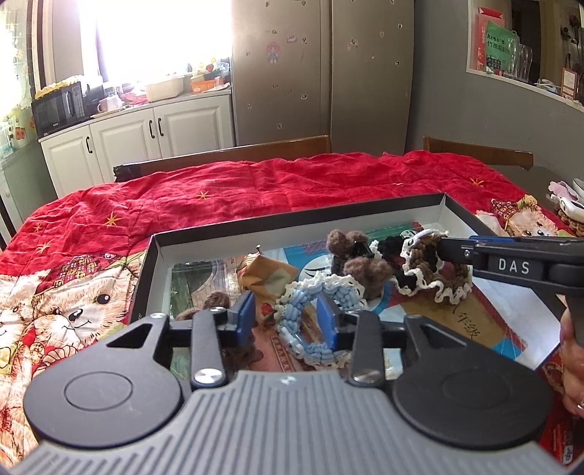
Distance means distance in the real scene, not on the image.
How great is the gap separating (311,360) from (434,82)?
1.448 metres

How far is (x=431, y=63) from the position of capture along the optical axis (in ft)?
3.459

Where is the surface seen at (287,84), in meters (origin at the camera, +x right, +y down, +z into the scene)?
(-0.009, -0.657, 1.087)

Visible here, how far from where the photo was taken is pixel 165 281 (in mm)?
217

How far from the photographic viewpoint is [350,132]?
1.266m

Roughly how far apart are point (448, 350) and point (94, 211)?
0.433 m

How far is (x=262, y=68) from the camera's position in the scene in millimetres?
1021

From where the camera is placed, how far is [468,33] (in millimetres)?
750

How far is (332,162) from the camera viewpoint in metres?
0.434

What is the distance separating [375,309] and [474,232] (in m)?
0.150

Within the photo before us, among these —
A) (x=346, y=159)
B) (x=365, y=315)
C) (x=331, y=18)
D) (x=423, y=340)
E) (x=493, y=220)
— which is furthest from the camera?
(x=331, y=18)

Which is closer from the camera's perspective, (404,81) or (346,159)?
(346,159)

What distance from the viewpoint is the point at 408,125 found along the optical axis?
4.536ft

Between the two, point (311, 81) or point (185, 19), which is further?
point (185, 19)

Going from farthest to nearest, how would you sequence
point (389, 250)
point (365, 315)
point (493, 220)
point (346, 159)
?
point (346, 159), point (493, 220), point (389, 250), point (365, 315)

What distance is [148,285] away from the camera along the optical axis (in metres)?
0.190

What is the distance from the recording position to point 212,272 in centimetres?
23.0

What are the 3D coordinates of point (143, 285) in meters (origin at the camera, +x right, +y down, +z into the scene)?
(-0.111, 0.040, 0.182)

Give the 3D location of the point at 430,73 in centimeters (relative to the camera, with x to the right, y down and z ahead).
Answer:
(72.9, -81.9, 109.3)

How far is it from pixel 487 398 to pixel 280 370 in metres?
0.139

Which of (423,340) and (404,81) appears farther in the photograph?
(404,81)

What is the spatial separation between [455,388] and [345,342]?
5.1cm

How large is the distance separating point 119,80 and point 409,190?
6.481 ft
